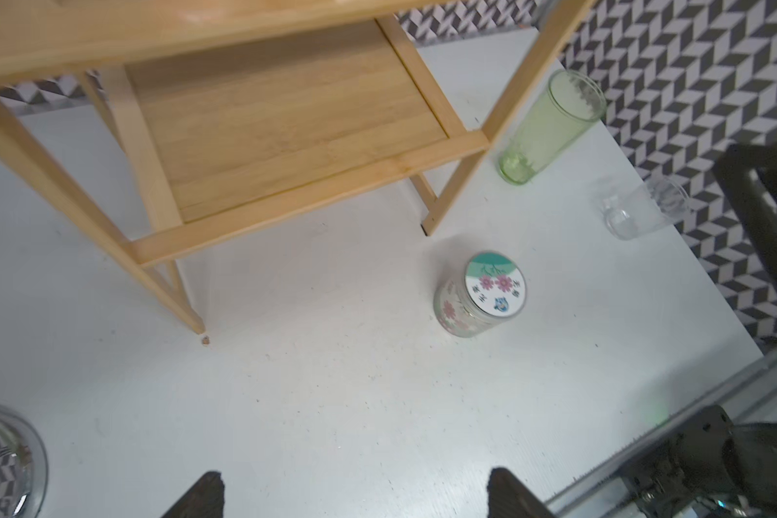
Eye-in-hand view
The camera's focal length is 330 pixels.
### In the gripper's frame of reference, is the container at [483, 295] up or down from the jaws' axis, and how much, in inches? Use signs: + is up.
-3.2

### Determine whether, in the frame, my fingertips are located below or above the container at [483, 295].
below

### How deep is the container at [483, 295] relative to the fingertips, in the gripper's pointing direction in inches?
10.4

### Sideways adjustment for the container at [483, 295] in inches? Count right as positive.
6.3

